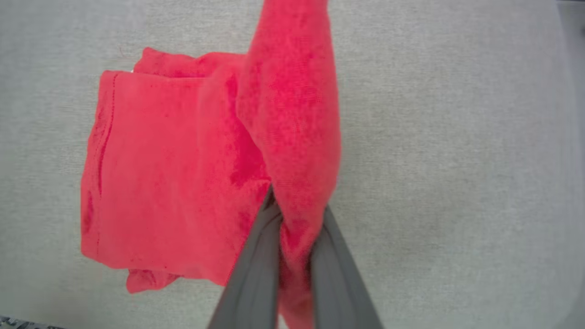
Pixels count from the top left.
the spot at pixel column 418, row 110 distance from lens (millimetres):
187
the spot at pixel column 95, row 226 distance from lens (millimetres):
163
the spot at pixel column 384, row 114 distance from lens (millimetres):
186
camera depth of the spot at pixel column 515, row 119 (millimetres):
187
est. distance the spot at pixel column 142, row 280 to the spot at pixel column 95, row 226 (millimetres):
56
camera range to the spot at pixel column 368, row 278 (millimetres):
184
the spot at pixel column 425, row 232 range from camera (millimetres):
183
